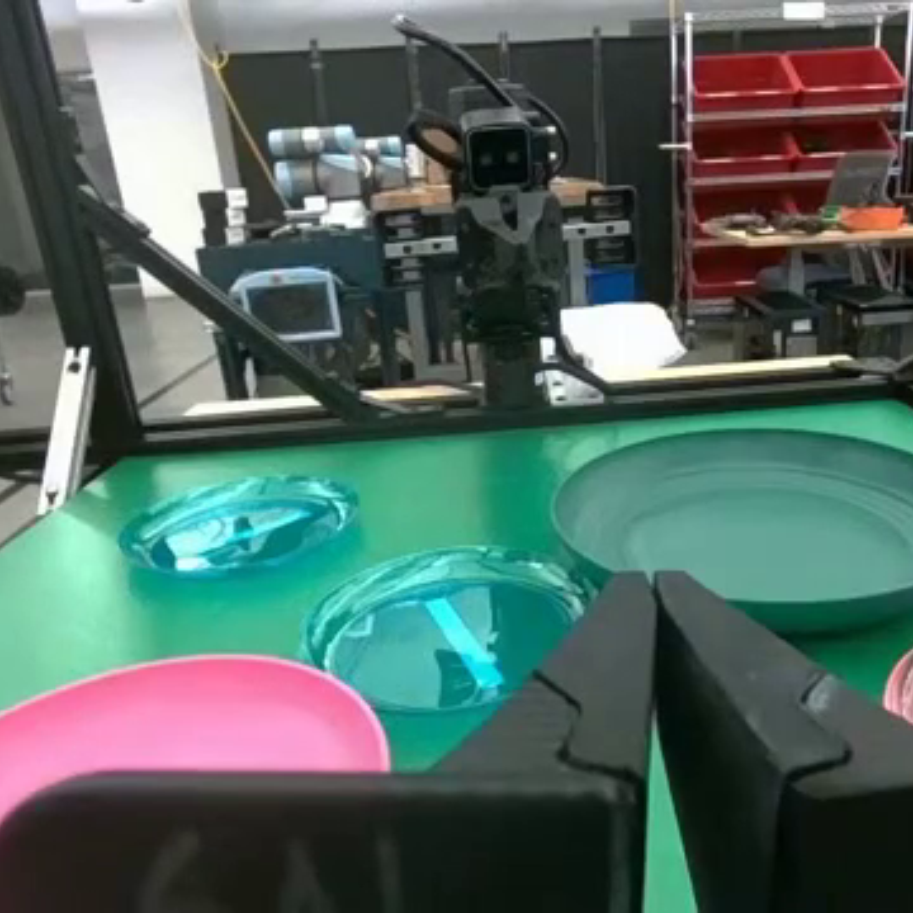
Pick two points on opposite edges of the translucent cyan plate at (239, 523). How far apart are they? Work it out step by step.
Physical span ≈ 15.3 cm
Edge pixels: (120, 544), (355, 506)
Span in the image = sqrt((355 - 120)^2 + (544 - 506)^2) = 238 px
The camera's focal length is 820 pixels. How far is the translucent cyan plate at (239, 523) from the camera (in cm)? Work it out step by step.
Distance = focal length * physical span / span in the image = 820 * 15.3 / 238 = 52.7 cm
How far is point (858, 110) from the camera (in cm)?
423.1
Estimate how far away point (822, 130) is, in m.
4.337
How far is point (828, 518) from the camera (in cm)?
52.5
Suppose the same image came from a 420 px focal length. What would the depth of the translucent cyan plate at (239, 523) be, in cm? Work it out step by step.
Distance = focal length * physical span / span in the image = 420 * 15.3 / 238 = 27.0 cm
